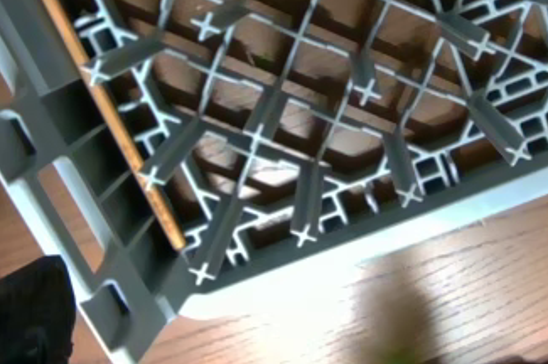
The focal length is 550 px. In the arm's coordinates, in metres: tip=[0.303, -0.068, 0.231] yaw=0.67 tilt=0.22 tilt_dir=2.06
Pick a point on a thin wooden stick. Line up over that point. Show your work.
Thin wooden stick: pixel (161, 206)
Where the gripper would land: (342, 73)
Gap right in the image ≈ -0.110 m
Gap up in the image ≈ -0.080 m
Image right, in the arm's axes = (cos(yaw), sin(yaw)) = (cos(0.67), sin(0.67)) = (0.784, 0.621)
Image up, in the arm's axes = (-sin(yaw), cos(yaw)) = (-0.621, 0.784)
Move = gap right × image right + gap up × image up = -0.110 × (0.784, 0.621) + (-0.080) × (-0.621, 0.784) = (-0.037, -0.131) m
New position = tip + move = (0.303, -0.068) + (-0.037, -0.131) = (0.266, -0.199) m
Distance to move = √((-0.037)² + (-0.131)²) = 0.136 m
Lined up before moving (within 0.02 m)? 0.136 ≥ 0.02, so no
